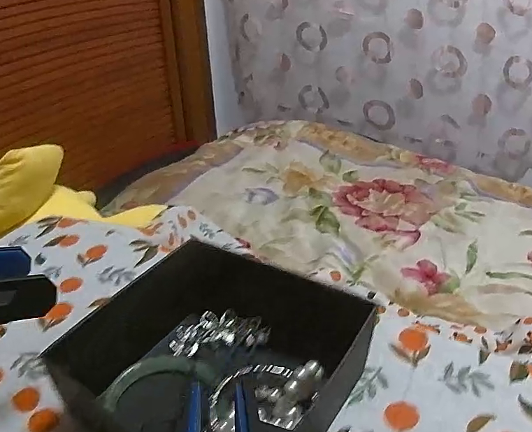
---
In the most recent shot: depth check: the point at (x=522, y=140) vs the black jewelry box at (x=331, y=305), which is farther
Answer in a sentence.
Measured from the camera, the farther of the point at (x=522, y=140) and the black jewelry box at (x=331, y=305) is the point at (x=522, y=140).
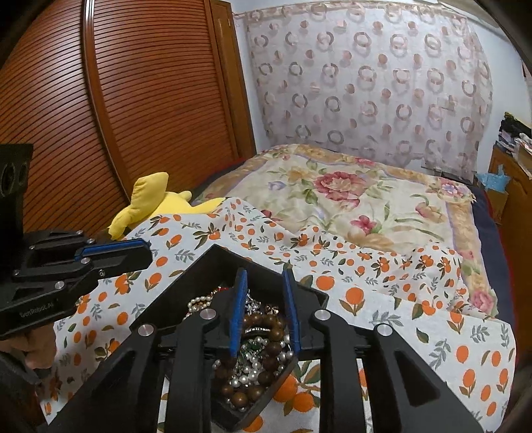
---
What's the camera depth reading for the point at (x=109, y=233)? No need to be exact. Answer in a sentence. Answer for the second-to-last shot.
As far as I can tell, the point at (x=109, y=233) is 16in from the camera.
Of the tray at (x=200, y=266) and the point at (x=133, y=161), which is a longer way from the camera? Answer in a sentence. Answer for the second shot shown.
Ranking the tray at (x=200, y=266) and the point at (x=133, y=161) by depth, the farther comes out as the point at (x=133, y=161).
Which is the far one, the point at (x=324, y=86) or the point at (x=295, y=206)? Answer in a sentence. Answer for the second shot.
Between the point at (x=324, y=86) and the point at (x=295, y=206), the object deeper in the scene is the point at (x=324, y=86).
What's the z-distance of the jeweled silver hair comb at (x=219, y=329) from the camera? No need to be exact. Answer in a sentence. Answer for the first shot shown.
Measured from the camera, the jeweled silver hair comb at (x=219, y=329) is 11in away.
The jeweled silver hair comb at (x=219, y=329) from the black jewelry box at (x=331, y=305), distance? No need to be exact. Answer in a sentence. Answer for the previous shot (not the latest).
The segment joining the jeweled silver hair comb at (x=219, y=329) and the black jewelry box at (x=331, y=305) has a length of 3in.
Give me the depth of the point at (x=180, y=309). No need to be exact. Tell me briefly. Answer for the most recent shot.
The point at (x=180, y=309) appears at a camera distance of 7in.
